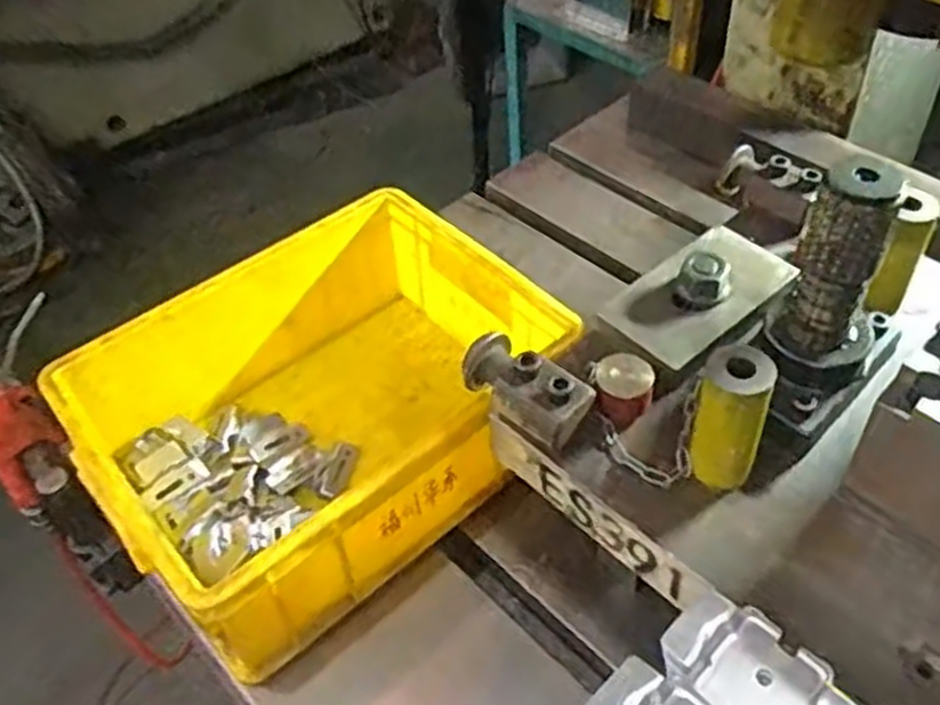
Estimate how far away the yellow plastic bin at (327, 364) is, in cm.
69.0
